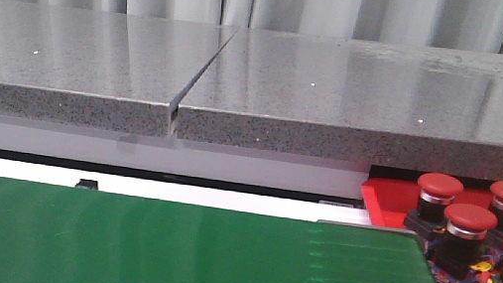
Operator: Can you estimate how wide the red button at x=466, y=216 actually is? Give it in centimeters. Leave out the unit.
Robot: 3.7
